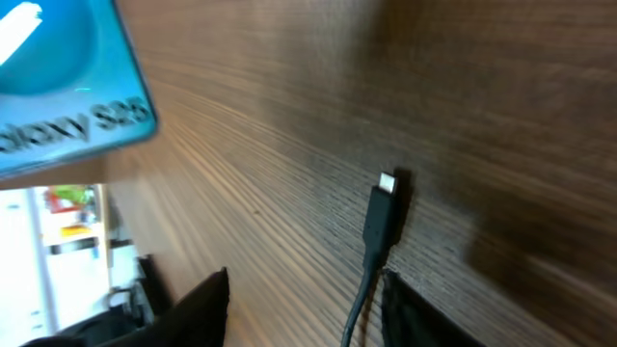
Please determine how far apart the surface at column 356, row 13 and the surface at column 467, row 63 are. 5.2 cm
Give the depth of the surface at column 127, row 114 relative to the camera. 11.2 cm
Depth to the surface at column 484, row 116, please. 9.2 cm
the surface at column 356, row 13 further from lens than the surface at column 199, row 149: no
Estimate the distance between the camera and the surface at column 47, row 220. 182.4 cm
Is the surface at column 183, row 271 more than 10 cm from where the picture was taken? yes
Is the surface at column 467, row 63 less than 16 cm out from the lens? yes
